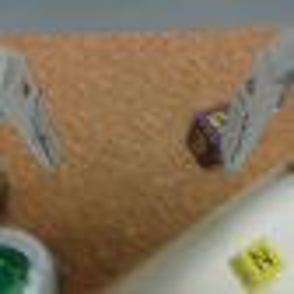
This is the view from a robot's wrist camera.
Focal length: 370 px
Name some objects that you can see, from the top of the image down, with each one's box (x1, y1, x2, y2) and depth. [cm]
- purple dice: [189, 105, 228, 168]; 28.4 cm
- white green round container: [0, 228, 60, 294]; 20.6 cm

